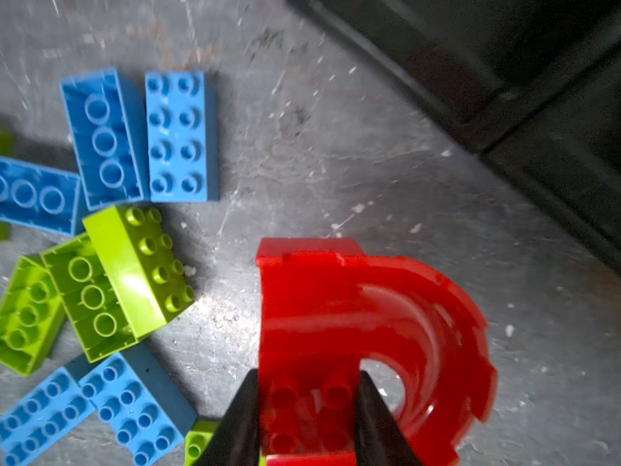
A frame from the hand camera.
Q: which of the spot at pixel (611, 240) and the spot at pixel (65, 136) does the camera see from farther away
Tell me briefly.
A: The spot at pixel (65, 136) lies farther out.
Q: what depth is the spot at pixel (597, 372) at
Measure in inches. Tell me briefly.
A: That's 6.5 inches.
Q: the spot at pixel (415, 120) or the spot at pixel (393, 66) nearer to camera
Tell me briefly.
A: The spot at pixel (393, 66) sits closer.
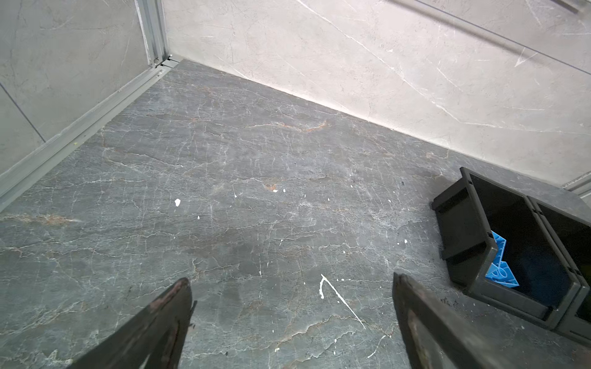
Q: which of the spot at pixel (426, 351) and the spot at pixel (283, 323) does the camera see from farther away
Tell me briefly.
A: The spot at pixel (283, 323) lies farther out.
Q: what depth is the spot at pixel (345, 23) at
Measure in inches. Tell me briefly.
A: That's 16.4 inches.
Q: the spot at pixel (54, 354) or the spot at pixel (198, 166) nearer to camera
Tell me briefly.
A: The spot at pixel (54, 354) sits closer.
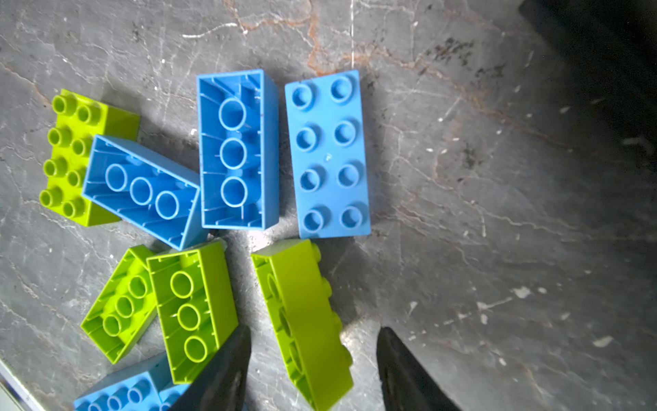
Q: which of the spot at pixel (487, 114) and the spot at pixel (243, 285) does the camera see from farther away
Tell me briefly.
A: The spot at pixel (243, 285) lies farther out.
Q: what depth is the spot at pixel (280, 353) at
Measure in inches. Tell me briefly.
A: That's 5.2 inches.
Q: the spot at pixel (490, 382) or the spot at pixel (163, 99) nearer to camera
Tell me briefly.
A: The spot at pixel (490, 382) sits closer.
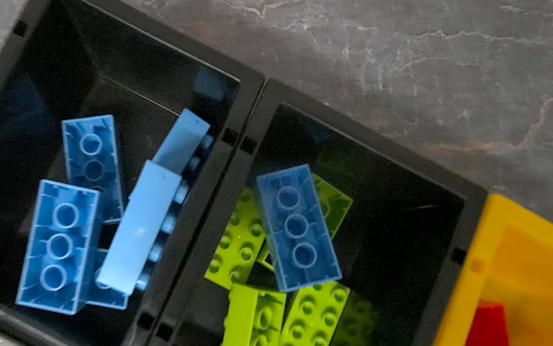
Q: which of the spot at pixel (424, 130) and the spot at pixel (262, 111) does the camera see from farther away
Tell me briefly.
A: The spot at pixel (424, 130) lies farther out.
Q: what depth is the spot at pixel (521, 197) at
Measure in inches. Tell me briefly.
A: That's 11.3 inches.
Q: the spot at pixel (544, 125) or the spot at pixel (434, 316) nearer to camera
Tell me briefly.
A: The spot at pixel (434, 316) sits closer.
